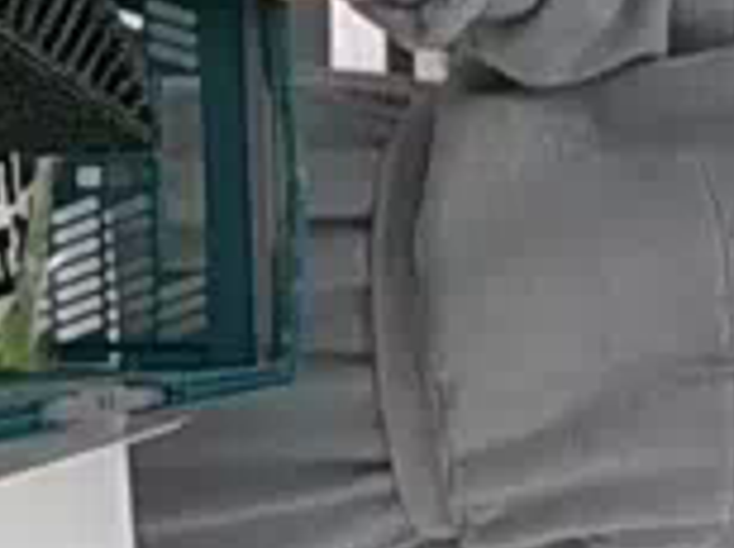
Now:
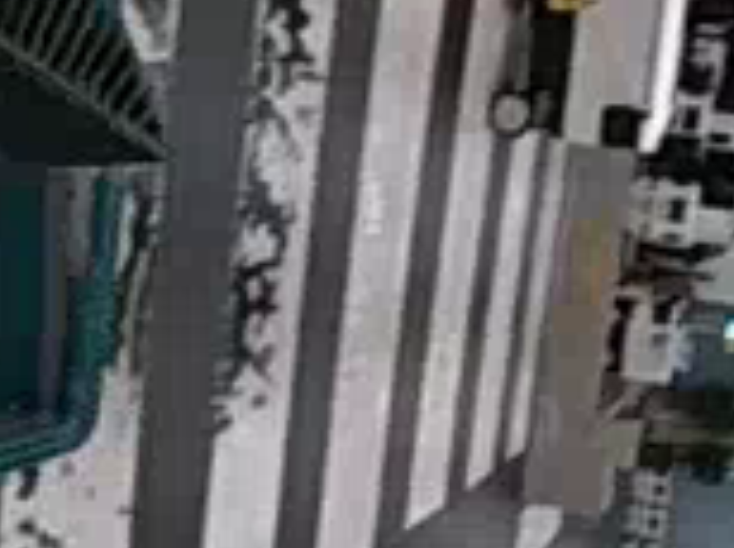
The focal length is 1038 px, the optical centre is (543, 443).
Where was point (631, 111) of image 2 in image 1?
hidden
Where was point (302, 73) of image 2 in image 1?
hidden
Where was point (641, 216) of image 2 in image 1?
hidden
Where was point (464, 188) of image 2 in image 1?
hidden
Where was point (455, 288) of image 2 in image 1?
hidden
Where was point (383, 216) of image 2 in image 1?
hidden
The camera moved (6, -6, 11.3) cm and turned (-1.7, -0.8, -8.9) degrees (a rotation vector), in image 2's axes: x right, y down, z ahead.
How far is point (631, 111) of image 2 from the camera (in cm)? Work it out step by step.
In image 1: hidden, so can't triangulate
Depth by eye ≈ 413.5 cm
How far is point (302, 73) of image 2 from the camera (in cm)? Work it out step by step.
In image 1: hidden, so can't triangulate
Depth by eye ≈ 251.8 cm
